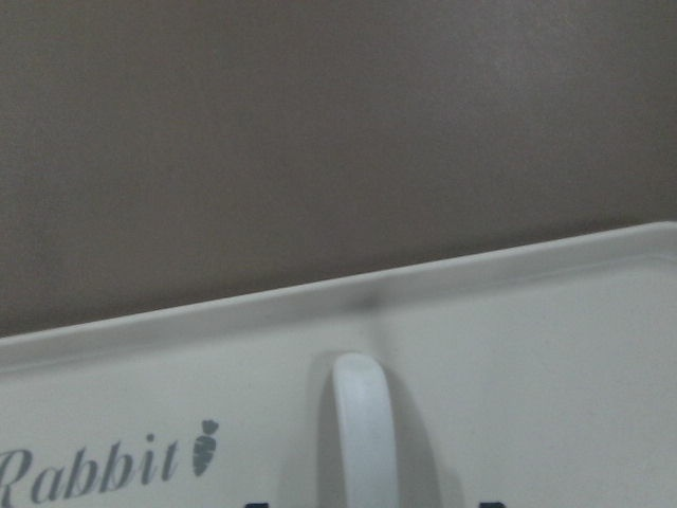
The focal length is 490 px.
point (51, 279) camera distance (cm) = 17.5
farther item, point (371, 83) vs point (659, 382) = point (371, 83)
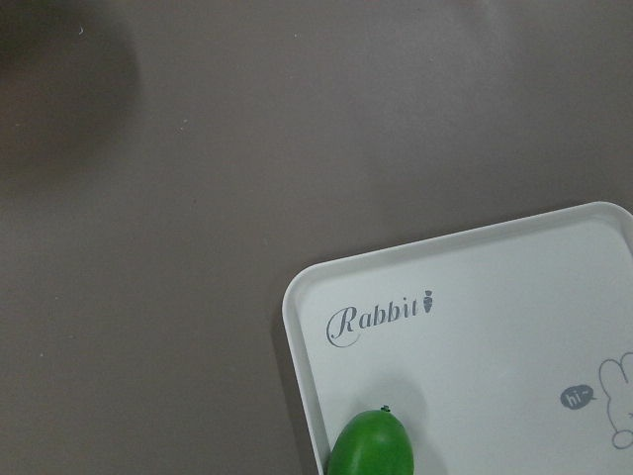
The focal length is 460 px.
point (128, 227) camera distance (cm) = 34.5
